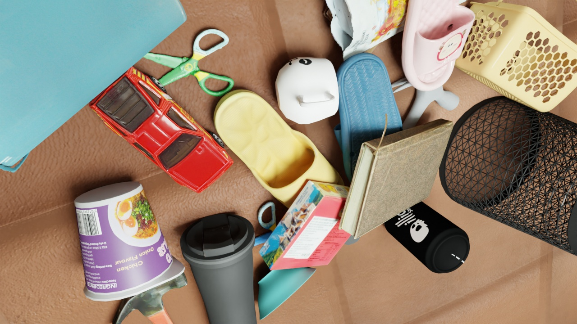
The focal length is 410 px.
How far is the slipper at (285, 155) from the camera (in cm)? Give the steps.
Edge pixels: (216, 104), (342, 184)
Physical size parallel to the image plane ~ 21.7 cm
Size in the image = sqrt((342 - 216)**2 + (184 - 104)**2) = 149 px
Depth = focal length * physical size / size in the image = 410 * 21.7 / 149 = 59.7 cm
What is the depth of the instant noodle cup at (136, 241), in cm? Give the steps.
Edge pixels: (97, 187), (140, 293)
Physical size parallel to the image plane ~ 15.0 cm
Size in the image = sqrt((140 - 97)**2 + (293 - 187)**2) = 114 px
Depth = focal length * physical size / size in the image = 410 * 15.0 / 114 = 53.9 cm
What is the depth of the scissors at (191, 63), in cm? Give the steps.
Edge pixels: (144, 56), (233, 84)
Physical size parallel to the image plane ~ 12.3 cm
Size in the image = sqrt((233 - 144)**2 + (84 - 56)**2) = 93 px
Depth = focal length * physical size / size in the image = 410 * 12.3 / 93 = 54.2 cm
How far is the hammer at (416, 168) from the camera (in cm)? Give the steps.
Edge pixels: (418, 90), (365, 234)
Physical size parallel to the image plane ~ 25.6 cm
Size in the image = sqrt((418 - 365)**2 + (234 - 90)**2) = 153 px
Depth = focal length * physical size / size in the image = 410 * 25.6 / 153 = 68.6 cm
